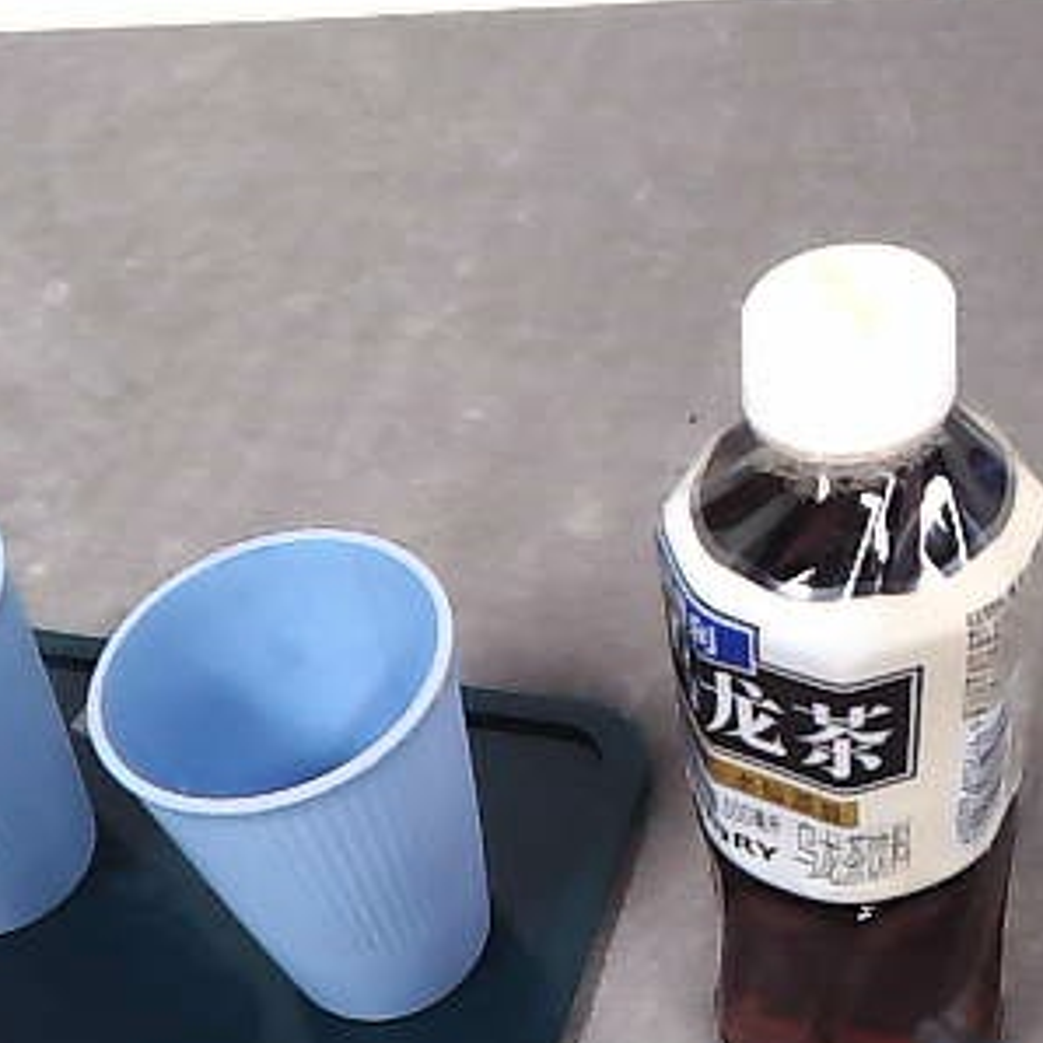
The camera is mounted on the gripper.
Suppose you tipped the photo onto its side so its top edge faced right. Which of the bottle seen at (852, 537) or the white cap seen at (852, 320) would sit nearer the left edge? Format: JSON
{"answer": "the bottle"}
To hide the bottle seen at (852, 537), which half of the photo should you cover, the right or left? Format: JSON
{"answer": "right"}
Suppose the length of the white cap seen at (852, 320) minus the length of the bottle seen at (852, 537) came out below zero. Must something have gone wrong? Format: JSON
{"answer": "no"}
